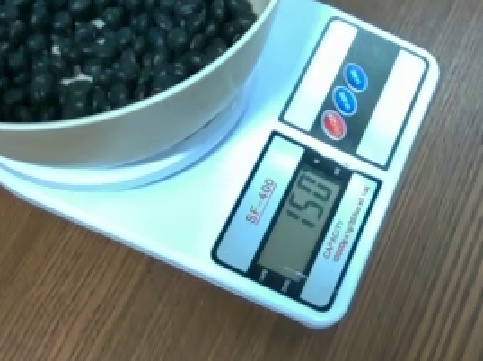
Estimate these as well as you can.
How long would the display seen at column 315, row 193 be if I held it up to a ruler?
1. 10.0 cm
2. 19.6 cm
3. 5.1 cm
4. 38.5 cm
3

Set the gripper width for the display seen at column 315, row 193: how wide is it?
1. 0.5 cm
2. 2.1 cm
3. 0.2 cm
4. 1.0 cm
2

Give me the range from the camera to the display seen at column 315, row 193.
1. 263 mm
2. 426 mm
1

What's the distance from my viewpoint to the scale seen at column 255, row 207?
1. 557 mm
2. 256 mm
2

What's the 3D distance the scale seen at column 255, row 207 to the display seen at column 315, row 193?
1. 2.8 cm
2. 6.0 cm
1

